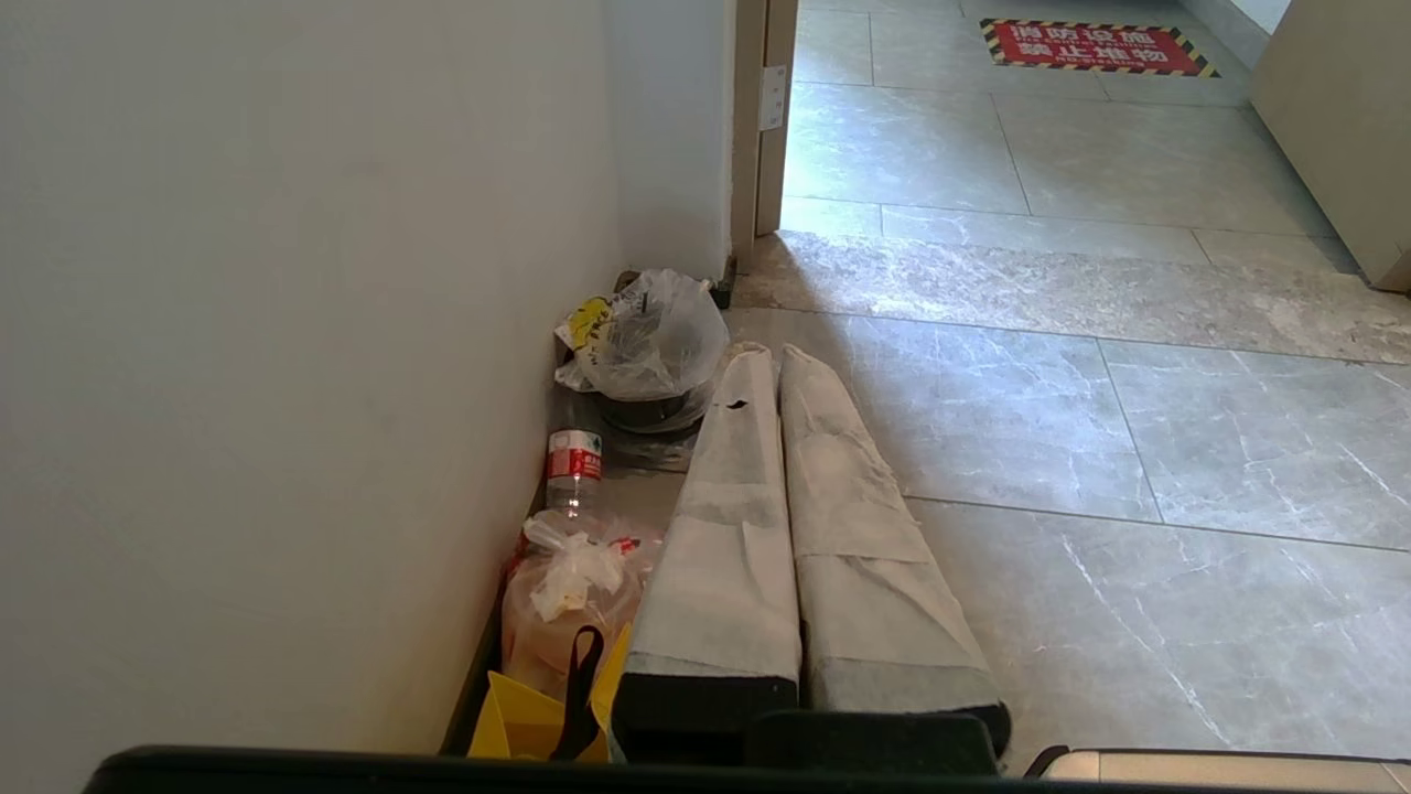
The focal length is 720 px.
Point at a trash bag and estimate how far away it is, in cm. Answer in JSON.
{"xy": [644, 334], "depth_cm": 85.7}
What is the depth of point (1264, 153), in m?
1.623
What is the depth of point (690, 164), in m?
1.038
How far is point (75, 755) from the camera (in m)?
0.303
